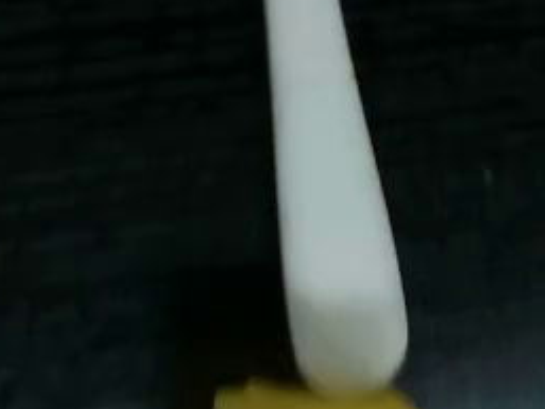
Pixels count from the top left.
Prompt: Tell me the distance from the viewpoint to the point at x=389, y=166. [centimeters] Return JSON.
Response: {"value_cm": 25}

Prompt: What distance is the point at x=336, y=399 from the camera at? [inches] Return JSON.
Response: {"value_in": 10}

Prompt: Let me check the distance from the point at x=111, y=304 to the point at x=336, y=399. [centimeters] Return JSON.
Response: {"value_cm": 5}

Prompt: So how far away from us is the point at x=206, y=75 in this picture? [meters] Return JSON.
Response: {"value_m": 0.24}

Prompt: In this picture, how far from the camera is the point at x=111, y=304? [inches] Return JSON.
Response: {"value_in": 9}

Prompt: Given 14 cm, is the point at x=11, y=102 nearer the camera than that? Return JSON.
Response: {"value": false}

